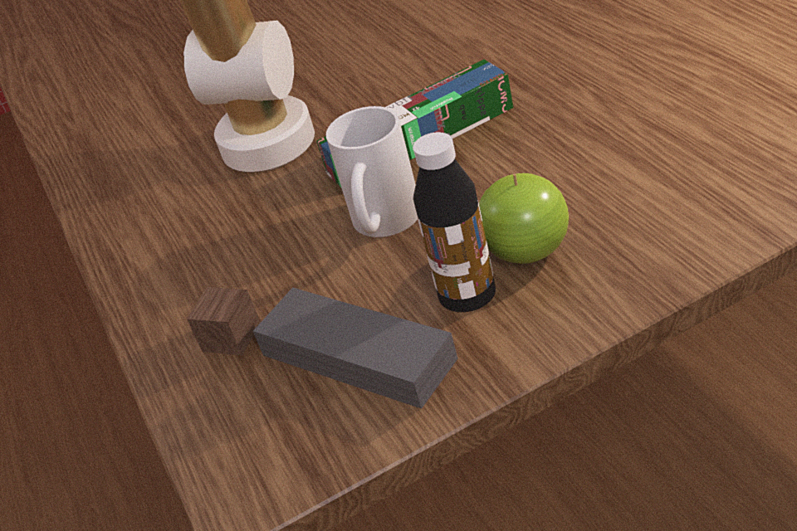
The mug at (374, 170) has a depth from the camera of 91.1 cm.
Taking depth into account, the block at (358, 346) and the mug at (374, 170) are 17.7 cm apart.
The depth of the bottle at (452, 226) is 80.1 cm.
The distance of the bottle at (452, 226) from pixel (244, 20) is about 34.7 cm.
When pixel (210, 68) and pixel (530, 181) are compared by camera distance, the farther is pixel (210, 68).
